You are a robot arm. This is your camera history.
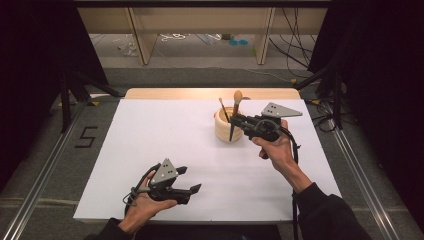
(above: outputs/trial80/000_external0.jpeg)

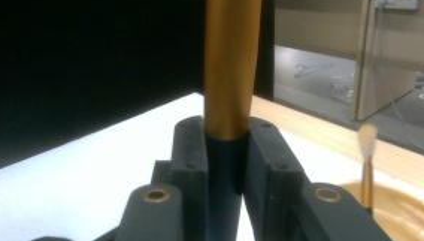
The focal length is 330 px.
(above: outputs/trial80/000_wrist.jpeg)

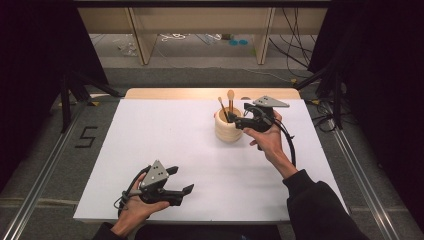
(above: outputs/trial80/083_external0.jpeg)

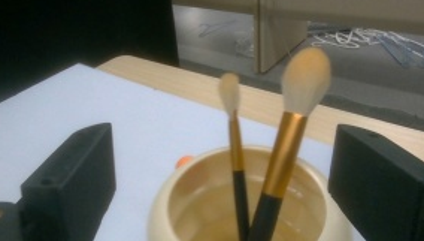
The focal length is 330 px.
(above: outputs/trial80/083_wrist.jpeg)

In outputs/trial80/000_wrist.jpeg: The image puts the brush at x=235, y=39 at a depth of 8.2 centimeters.
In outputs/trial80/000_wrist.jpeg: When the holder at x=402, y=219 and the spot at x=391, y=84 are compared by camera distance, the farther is the spot at x=391, y=84.
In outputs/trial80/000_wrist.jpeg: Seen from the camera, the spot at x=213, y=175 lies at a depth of 9.8 centimeters.
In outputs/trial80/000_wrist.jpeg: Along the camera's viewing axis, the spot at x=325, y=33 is 174.0 centimeters out.
